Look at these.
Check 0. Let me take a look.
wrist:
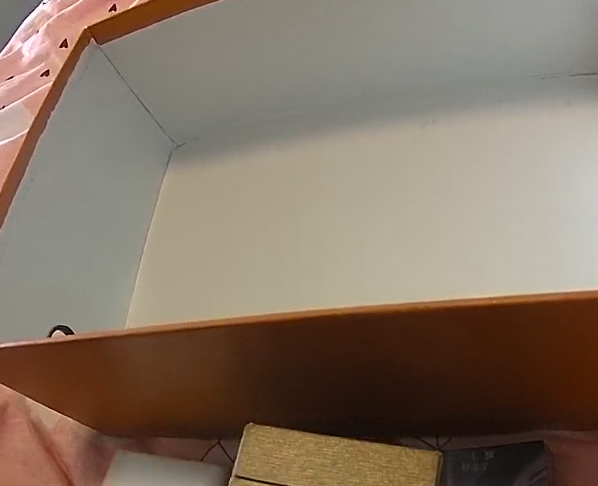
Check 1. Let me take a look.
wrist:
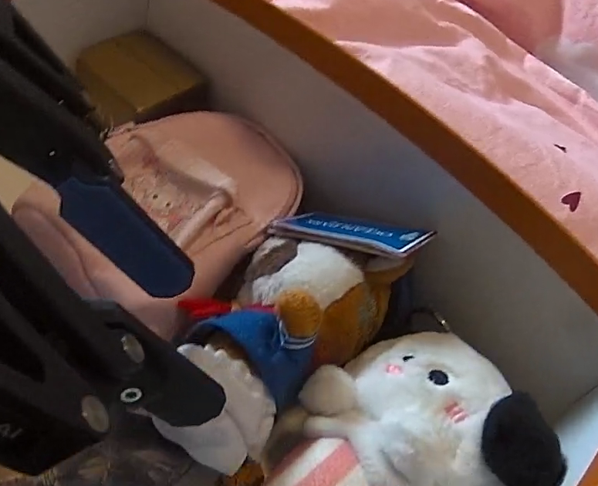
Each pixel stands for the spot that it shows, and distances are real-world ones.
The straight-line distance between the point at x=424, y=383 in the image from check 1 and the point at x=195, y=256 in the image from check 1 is 9.6 cm.
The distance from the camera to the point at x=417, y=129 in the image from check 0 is 33.1 cm.
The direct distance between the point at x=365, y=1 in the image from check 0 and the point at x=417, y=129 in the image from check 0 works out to 8.2 cm.
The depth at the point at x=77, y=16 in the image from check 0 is 58.9 cm.
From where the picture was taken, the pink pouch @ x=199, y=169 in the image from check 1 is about 23.5 cm away.
